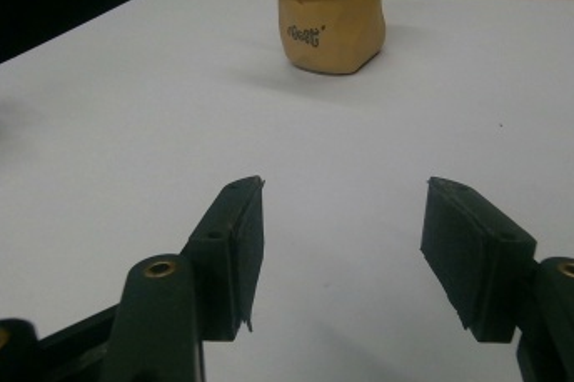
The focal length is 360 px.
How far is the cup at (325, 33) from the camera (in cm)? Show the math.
Physical size ≈ 8.1 cm
Endpoints: (281, 33), (384, 33)
Apparent size = 384 - 281 = 103 px
Distance = focal length * physical size / apparent size = 360 * 8.1 / 103 = 28.3 cm
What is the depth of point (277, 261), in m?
0.175
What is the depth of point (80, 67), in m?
0.408
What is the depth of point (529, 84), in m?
0.234
